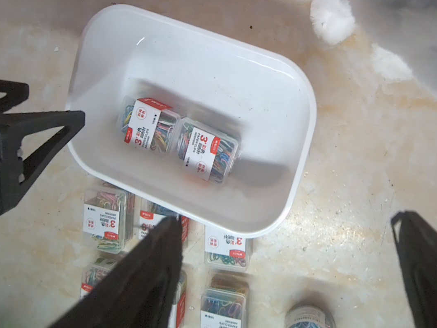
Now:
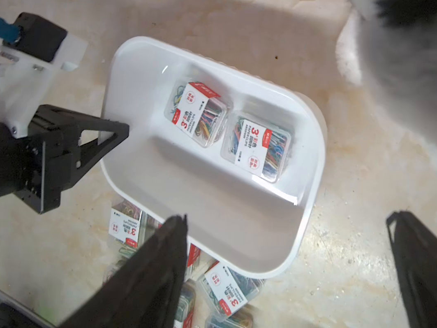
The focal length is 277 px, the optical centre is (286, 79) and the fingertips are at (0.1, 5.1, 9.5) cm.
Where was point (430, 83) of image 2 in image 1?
out of view
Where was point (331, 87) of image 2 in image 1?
[308, 51]
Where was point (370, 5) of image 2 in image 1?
out of view
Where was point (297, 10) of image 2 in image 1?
out of view
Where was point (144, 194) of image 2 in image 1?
[125, 176]
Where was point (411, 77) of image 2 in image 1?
out of view
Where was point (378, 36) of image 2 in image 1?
out of view
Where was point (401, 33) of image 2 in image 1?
out of view
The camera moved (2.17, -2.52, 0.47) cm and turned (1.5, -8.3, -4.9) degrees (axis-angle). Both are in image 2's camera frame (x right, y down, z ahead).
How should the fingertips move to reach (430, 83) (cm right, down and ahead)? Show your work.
Same point in image 1: out of view, so can't triangulate
Depth by eye ~ 8.2 cm
Right of the camera = (x - centre x) * depth / focal length = (430 - 286) * 8.2 / 277 = 4.3 cm
Down from the camera = (y - centre y) * depth / focal length = (83 - 79) * 8.2 / 277 = 0.1 cm
Offset = (right, down, depth) - fingertips = (4.3, 0.1, 8.2) - (0.1, 5.1, 9.5) = (4.2, -5.0, -1.3) cm
If I closed now, would that point be between the fingertips? no
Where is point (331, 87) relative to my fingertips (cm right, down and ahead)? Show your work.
Same point in image 1: (308, 51)
Lens distortion: small, but non-square pixels can throw off triangulation
Depth by eye ~ 29.5 cm
Right of the camera = (x - centre x) * depth / focal length = (331 - 286) * 29.5 / 277 = 4.8 cm
Down from the camera = (y - centre y) * depth / focal length = (87 - 79) * 29.5 / 277 = 0.9 cm
Offset = (right, down, depth) - fingertips = (4.8, 0.9, 29.5) - (0.1, 5.1, 9.5) = (4.7, -4.2, 20.0) cm
If I closed now, would that point be between the fingertips? no
